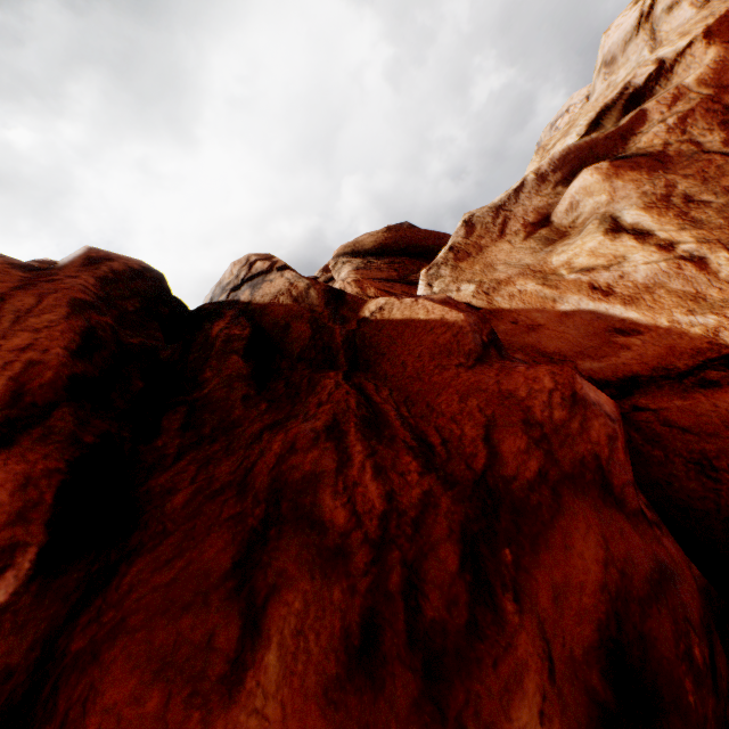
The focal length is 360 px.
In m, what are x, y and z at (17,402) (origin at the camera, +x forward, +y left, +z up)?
(2.88, 2.75, -0.30)

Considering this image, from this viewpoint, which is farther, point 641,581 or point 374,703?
point 641,581

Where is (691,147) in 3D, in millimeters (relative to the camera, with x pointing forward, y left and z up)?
(7648, -6872, 4553)

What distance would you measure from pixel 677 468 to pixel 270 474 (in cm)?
582

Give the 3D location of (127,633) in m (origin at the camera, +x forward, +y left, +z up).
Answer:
(1.82, 1.18, -1.34)

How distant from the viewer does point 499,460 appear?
3361 mm

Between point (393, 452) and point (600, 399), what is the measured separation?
259 centimetres

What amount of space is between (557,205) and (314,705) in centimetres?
1016

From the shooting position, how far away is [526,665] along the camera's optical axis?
2.40m

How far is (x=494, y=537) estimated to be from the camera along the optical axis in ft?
9.41

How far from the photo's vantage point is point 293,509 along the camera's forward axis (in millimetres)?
2832

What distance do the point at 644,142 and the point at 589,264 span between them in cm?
330

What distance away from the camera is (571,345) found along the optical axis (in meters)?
7.09

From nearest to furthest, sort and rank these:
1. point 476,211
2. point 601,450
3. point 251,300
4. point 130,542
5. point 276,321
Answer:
point 130,542
point 601,450
point 276,321
point 251,300
point 476,211

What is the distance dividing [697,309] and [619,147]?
448 cm

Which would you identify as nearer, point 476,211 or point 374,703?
point 374,703

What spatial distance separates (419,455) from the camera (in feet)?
11.1

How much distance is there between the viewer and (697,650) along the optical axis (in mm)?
2994

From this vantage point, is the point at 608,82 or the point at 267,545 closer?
the point at 267,545

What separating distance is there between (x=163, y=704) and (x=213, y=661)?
9.6 inches

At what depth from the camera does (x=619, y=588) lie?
2938 millimetres

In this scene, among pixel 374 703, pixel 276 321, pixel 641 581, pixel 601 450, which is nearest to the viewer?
pixel 374 703

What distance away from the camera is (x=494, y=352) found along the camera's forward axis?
16.7 ft
